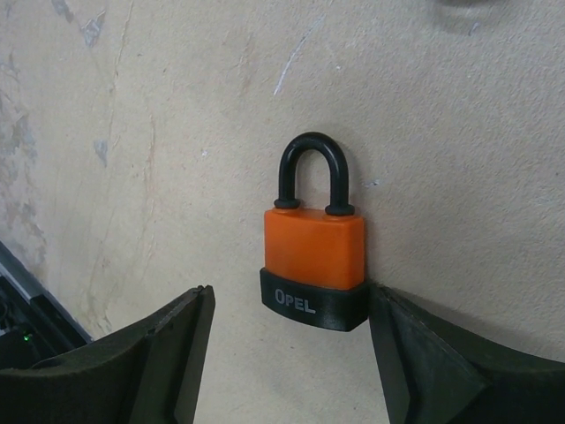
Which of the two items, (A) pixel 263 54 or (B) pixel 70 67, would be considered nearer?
(A) pixel 263 54

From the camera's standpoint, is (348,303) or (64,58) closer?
(348,303)

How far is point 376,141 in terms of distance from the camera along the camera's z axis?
13.9 cm

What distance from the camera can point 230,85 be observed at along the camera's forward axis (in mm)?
174

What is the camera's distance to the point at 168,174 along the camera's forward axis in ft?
0.711

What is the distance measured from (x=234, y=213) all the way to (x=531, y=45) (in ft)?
0.450

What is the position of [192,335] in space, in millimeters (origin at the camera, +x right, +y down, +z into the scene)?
(-27, 38, 117)

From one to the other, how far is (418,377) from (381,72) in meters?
0.098

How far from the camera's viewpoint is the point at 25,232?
0.372 m

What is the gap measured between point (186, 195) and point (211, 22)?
8.8cm

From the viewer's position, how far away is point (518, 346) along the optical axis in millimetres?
126

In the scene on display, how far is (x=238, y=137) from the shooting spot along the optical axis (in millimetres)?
179

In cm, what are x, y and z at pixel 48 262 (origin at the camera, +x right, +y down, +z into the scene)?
(-21.5, 4.7, 35.6)

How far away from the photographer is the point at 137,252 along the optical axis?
0.845ft

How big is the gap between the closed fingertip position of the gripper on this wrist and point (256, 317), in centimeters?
6.3

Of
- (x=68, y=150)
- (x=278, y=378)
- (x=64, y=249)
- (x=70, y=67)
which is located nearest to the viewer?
(x=278, y=378)

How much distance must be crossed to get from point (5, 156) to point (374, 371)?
1.206 ft

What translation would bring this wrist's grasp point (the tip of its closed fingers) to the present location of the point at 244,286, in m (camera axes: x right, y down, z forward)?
(-0.023, 0.011, 0.054)

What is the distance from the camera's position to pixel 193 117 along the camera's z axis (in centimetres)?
19.4

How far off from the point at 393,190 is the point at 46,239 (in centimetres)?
32.5

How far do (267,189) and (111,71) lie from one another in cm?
12.6

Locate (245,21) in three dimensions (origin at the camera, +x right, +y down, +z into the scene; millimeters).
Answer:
(-15, -79, 161)

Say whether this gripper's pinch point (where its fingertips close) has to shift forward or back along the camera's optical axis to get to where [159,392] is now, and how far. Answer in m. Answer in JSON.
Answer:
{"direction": "back", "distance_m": 0.059}

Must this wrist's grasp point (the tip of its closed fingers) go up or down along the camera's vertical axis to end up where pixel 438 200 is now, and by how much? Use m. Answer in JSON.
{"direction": "up", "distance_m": 0.032}

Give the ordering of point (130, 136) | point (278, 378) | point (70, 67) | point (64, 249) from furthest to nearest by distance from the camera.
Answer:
point (64, 249)
point (70, 67)
point (130, 136)
point (278, 378)

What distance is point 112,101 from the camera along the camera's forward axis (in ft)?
0.761

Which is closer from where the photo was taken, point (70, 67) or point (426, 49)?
point (426, 49)
